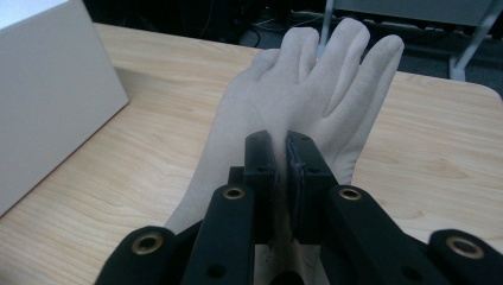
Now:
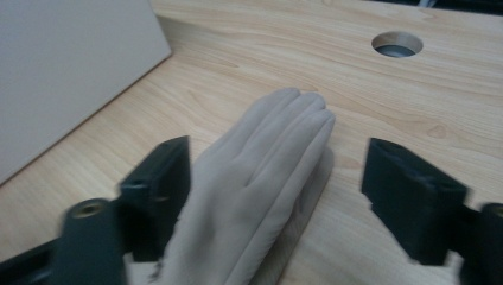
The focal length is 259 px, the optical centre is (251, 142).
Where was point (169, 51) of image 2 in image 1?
[126, 99]
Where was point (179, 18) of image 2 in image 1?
[127, 67]
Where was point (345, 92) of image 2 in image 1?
hidden
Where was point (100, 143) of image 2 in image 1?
[75, 190]
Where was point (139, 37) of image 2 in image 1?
[101, 90]
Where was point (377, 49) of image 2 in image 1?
hidden
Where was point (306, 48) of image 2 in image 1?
hidden
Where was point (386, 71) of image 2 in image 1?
hidden
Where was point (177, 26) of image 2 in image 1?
[127, 75]
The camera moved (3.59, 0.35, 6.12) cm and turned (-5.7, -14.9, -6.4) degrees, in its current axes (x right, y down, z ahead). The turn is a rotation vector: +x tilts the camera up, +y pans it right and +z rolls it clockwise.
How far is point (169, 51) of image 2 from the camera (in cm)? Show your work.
In image 1: (126, 99)
Lens distortion: small
Without the rotation = (126, 99) rotated by (5.7, 14.9, 6.4) degrees = (206, 67)
Parallax in x = 206 - 169 = 37 px
Pixels from centre = 206 - 251 = -45 px
Depth = (focal length · move right - pixels from centre · move ahead) / parallax = (259 · 3.59 - (-45) · 6.12) / 37 = (929.81 - (-275.4)) / 37 = 1205.21 / 37 = 32.6 cm
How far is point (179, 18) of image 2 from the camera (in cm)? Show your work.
In image 1: (127, 67)
Lens distortion: small
Without the rotation = (127, 67) rotated by (5.7, 14.9, 6.4) degrees = (209, 36)
Parallax in x = 209 - 179 = 30 px
Pixels from centre = 209 - 251 = -42 px
Depth = (focal length · move right - pixels from centre · move ahead) / parallax = (259 · 3.59 - (-42) · 6.12) / 30 = (929.81 - (-257.04)) / 30 = 1186.85 / 30 = 39.6 cm
